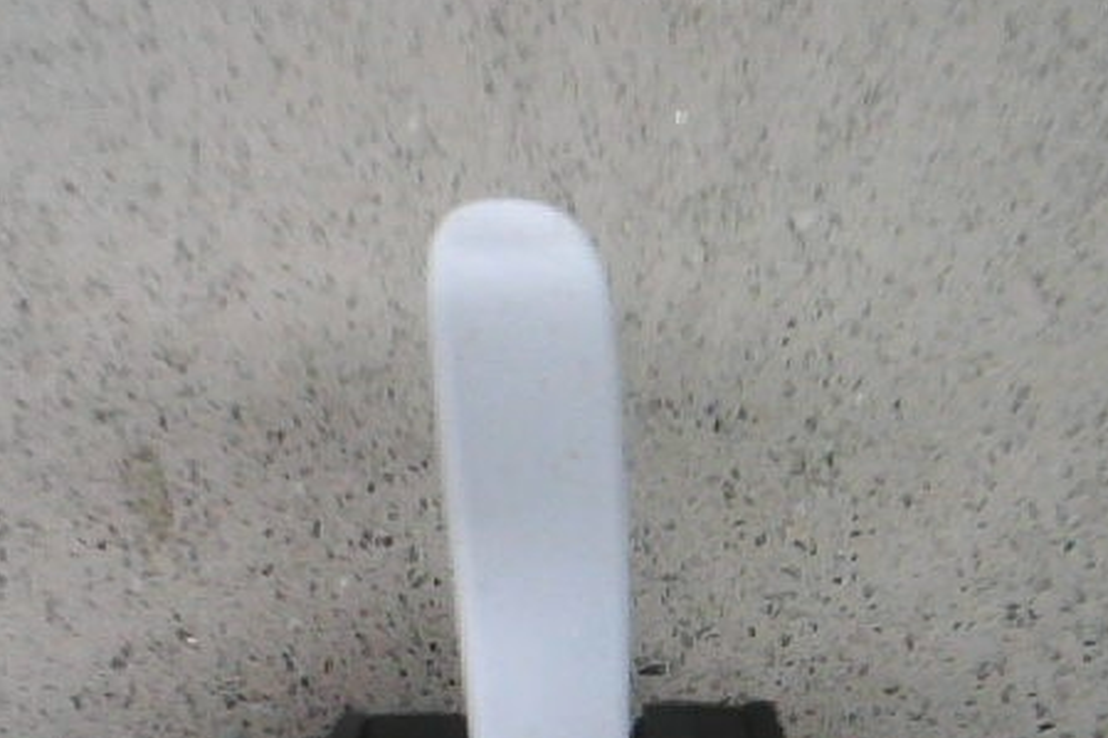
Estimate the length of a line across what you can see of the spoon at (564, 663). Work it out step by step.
Physical size ~ 1.3 cm
Edge pixels: (463, 671), (631, 659)
Apparent size = sqrt((631 - 463)**2 + (671 - 659)**2) = 168 px
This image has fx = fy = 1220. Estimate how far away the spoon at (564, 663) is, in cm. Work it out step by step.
Distance from the camera = focal length * physical size / apparent size = 1220 * 1.3 / 168 = 9.4 cm
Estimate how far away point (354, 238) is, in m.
0.283
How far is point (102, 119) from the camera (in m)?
0.293
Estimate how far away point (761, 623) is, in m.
0.261
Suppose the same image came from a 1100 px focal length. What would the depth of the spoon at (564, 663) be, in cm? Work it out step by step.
Distance from the camera = focal length * physical size / apparent size = 1100 * 1.3 / 168 = 8.5 cm
